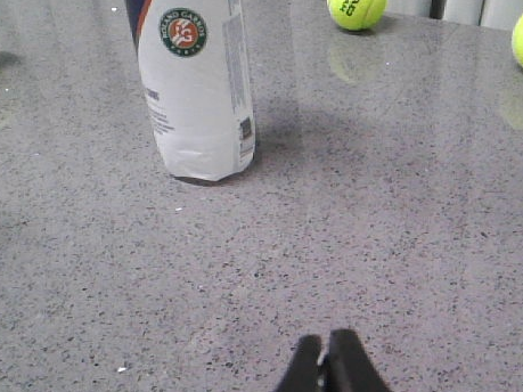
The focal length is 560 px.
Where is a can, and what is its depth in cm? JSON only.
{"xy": [185, 3], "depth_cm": 32.6}
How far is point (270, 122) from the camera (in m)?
0.48
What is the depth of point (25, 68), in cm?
56.6
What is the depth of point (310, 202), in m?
0.40
